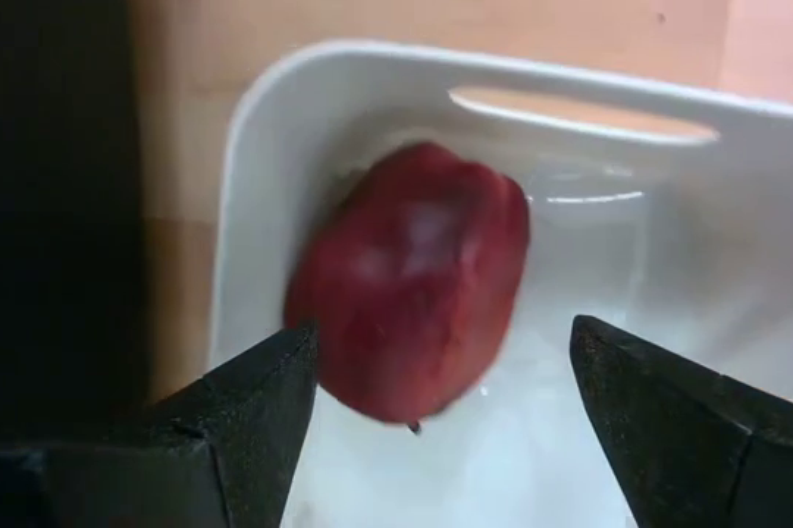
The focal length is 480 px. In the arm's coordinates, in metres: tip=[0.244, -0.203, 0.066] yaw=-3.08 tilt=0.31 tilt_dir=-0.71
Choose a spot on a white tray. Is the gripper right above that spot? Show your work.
White tray: pixel (708, 294)
Spot straight below the gripper: (465, 326)
Error right in the picture: about 0.077 m
Error up in the picture: about 0.000 m
Picture right, in the arm's axes = (cos(yaw), sin(yaw)) = (cos(-3.08), sin(-3.08)) = (-0.998, -0.062)
Picture up, in the arm's axes = (-sin(yaw), cos(yaw)) = (0.062, -0.998)
Move = error right * picture right + error up * picture up = 0.077 * (-0.998, -0.062) + 0.000 * (0.062, -0.998) = (-0.077, -0.005) m
Target = tip + move = (0.244, -0.203) + (-0.077, -0.005) = (0.167, -0.208) m
Distance to move = sqrt((-0.077)^2 + (-0.005)^2) = 0.077 m
Lined up (within 0.02 m)? 0.077 >= 0.02, so no
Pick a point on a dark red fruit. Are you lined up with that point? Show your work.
Dark red fruit: pixel (413, 299)
Spot straight below the gripper: (465, 326)
Error right in the picture: about -0.013 m
Error up in the picture: about 0.008 m
Picture right, in the arm's axes = (cos(yaw), sin(yaw)) = (cos(-3.08), sin(-3.08)) = (-0.998, -0.062)
Picture up, in the arm's axes = (-sin(yaw), cos(yaw)) = (0.062, -0.998)
Move = error right * picture right + error up * picture up = -0.013 * (-0.998, -0.062) + 0.008 * (0.062, -0.998) = (0.013, -0.007) m
Target = tip + move = (0.244, -0.203) + (0.013, -0.007) = (0.257, -0.210) m
Distance to move = sqrt(0.013^2 + (-0.007)^2) = 0.015 m
Lined up (within 0.02 m)? 0.015 < 0.02, so yes
